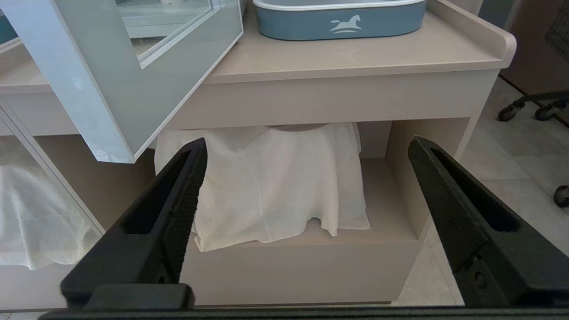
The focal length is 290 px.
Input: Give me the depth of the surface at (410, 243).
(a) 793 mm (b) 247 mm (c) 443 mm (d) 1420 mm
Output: a
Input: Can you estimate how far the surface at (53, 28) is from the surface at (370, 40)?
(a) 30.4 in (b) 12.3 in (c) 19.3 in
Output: c
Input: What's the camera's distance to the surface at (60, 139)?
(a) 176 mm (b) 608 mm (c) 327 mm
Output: b
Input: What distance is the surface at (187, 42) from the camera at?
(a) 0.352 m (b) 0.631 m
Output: a
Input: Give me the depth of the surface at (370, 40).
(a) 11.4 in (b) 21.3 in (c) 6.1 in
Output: b
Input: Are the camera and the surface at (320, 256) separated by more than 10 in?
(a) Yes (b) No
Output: a
